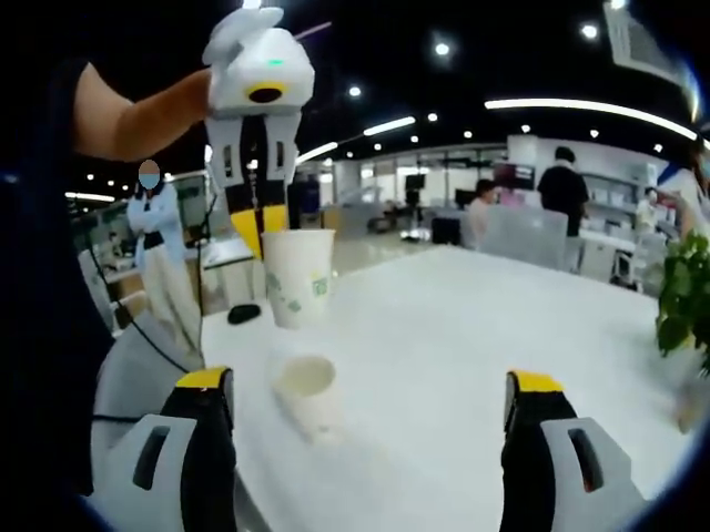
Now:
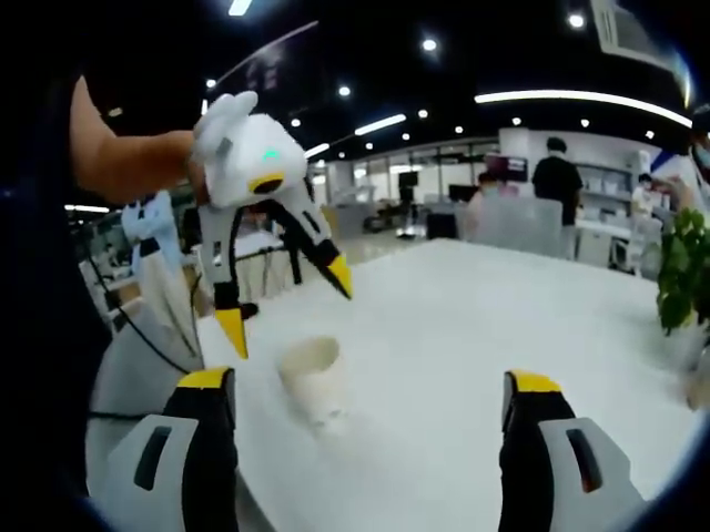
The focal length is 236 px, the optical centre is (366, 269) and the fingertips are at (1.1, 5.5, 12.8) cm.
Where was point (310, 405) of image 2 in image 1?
[306, 416]
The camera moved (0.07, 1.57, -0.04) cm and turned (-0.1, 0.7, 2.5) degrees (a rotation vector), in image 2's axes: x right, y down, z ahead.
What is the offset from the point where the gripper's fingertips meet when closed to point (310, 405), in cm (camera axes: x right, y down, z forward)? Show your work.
In image 1: (306, 416)
Lens distortion: too large to triangulate
Depth ~ 21.0 cm
Right of the camera ~ -5.8 cm
Down from the camera ~ 14.1 cm
From the fingertips = (right, down, depth) - fingertips = (-5.8, 14.1, 21.0) - (1.1, 5.5, 12.8) = (-6.9, 8.6, 8.2) cm
Between the fingers? no
